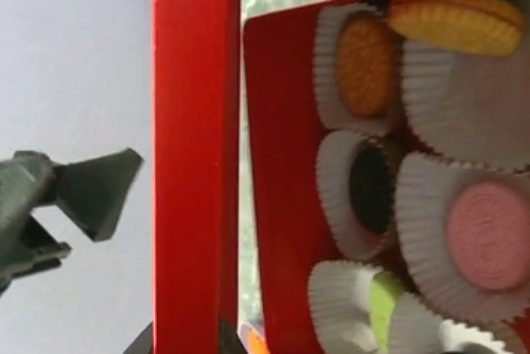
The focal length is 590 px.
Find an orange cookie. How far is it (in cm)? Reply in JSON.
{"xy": [447, 18], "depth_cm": 19.8}
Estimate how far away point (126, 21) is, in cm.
70.7
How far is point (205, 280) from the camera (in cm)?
9.9
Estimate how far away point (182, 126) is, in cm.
9.1
